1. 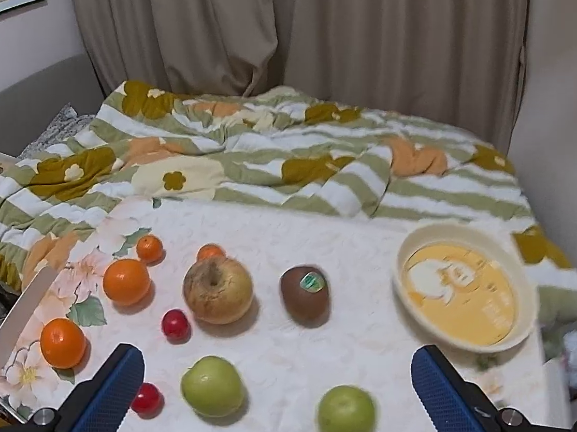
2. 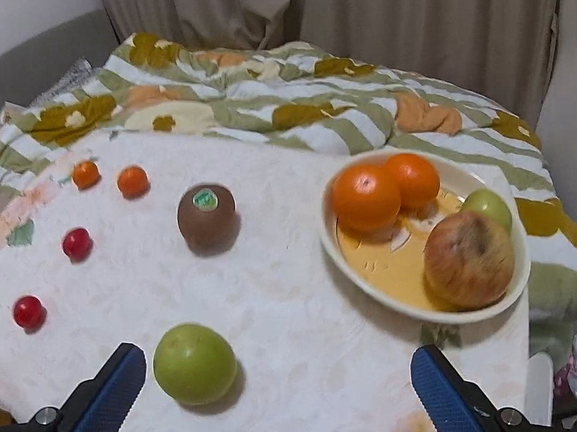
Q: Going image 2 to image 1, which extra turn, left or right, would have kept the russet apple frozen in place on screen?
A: left
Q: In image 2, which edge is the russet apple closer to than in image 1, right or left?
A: right
